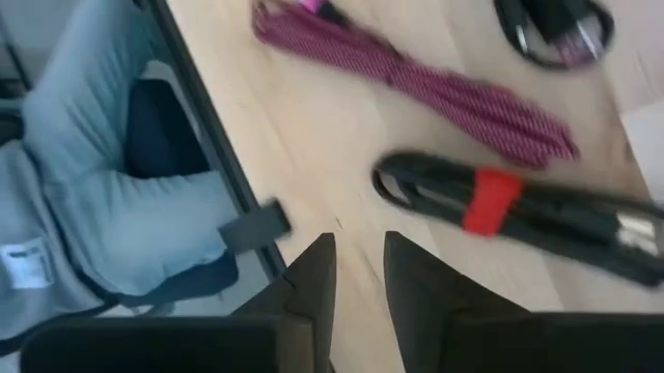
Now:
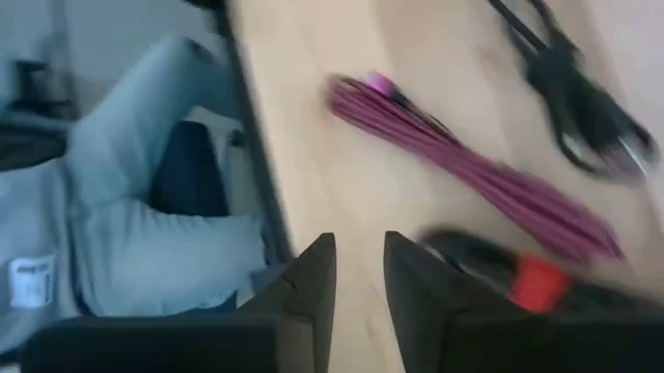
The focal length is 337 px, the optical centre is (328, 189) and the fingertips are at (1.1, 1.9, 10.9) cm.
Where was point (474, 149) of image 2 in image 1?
[419, 59]
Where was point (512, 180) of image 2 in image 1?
[461, 89]
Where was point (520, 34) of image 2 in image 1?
out of view
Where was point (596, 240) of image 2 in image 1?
[552, 142]
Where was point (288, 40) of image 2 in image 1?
out of view
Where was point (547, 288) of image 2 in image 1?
[504, 198]
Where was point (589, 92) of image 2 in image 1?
out of view
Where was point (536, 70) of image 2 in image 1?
out of view
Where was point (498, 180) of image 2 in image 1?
[448, 92]
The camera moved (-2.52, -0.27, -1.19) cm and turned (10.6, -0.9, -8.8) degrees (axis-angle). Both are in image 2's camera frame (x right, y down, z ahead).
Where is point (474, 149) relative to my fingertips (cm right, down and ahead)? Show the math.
In image 1: (419, 59)
Lens distortion: small
Without the rotation = (419, 59) rotated by (-10.6, 0.9, 8.8) degrees = (434, 141)
Disparity in x = 434 − 474 = -40 px
Pixels from centre = 434 − 328 = 106 px
Depth = (focal length × move right − pixels from centre × move ahead) / disparity = (337 × (-2.52) − 106 × (-1.19)) / (-40) = (-849.24 − (-126.14)) / (-40) = -723.1 / (-40) = 18.1 cm
Right of the camera = (x − centre x) × depth / focal length = (474 − 328) × 18.1 / 337 = 7.8 cm
Down from the camera = (y − centre y) × depth / focal length = (149 − 189) × 18.1 / 337 = -2.1 cm
From the fingertips = (right, down, depth) − fingertips = (7.8, -2.1, 18.1) − (1.1, 1.9, 10.9) = (6.7, -4.0, 7.2) cm
Is that point where the fingertips would close? no
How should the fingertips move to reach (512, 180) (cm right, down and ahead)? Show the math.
In image 1: (461, 89)
Lens distortion: small
Without the rotation = (461, 89) rotated by (-10.6, 0.9, 8.8) degrees = (472, 174)
Disparity in x = 472 − 512 = -40 px
Pixels from centre = 472 − 328 = 144 px
Depth = (focal length × move right − pixels from centre × move ahead) / disparity = (337 × (-2.52) − 144 × (-1.19)) / (-40) = (-849.24 − (-171.36)) / (-40) = -677.88 / (-40) = 16.9 cm
Right of the camera = (x − centre x) × depth / focal length = (512 − 328) × 16.9 / 337 = 9.2 cm
Down from the camera = (y − centre y) × depth / focal length = (180 − 189) × 16.9 / 337 = -0.5 cm
From the fingertips = (right, down, depth) − fingertips = (9.2, -0.5, 16.9) − (1.1, 1.9, 10.9) = (8.1, -2.4, 6.0) cm
Is that point where the fingertips would close? no
